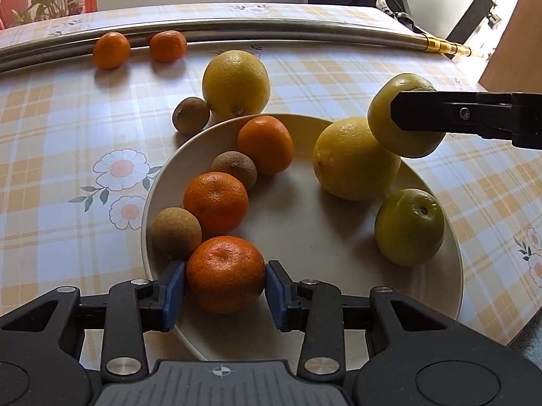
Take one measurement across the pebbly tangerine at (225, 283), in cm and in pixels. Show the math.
True size: about 3.4 cm
Opposite edges: (225, 236), (225, 314)
Apparent size = 314 - 236 = 78 px
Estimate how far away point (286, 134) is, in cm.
21.4
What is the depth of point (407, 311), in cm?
7.9
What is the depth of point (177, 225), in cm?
16.4
